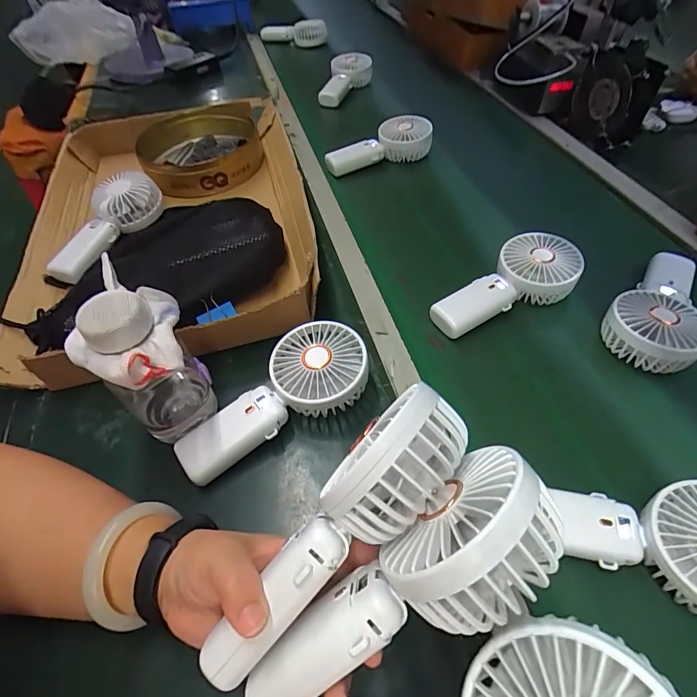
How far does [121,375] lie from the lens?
0.267 meters

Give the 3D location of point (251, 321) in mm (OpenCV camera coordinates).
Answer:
(-93, -26, 394)

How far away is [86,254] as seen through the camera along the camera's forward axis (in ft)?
1.605

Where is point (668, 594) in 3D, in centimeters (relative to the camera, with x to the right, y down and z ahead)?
(22.7, 17.5, 29.0)

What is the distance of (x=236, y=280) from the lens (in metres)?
0.446

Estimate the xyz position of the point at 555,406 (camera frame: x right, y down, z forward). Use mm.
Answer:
(230, 65, 454)

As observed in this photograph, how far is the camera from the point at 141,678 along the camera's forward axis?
27.1 cm

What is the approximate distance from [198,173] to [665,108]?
825mm

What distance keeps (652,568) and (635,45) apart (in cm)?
114.6

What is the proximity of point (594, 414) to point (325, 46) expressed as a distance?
1062 millimetres

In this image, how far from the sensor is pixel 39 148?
1.038 m

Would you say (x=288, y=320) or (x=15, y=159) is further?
(x=15, y=159)

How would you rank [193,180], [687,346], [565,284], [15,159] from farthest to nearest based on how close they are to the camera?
1. [15,159]
2. [193,180]
3. [565,284]
4. [687,346]

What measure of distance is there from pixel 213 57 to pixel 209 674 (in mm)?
1012

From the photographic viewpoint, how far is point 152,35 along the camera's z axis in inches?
32.02

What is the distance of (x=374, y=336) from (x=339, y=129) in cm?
67.4

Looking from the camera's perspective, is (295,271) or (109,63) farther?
(109,63)

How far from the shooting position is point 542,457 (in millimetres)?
456

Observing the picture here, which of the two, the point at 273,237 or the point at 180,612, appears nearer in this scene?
the point at 180,612

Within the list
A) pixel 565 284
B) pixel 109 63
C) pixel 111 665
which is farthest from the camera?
pixel 109 63

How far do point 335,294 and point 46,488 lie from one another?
0.313 metres

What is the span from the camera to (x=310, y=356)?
0.373 m

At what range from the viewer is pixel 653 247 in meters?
0.503
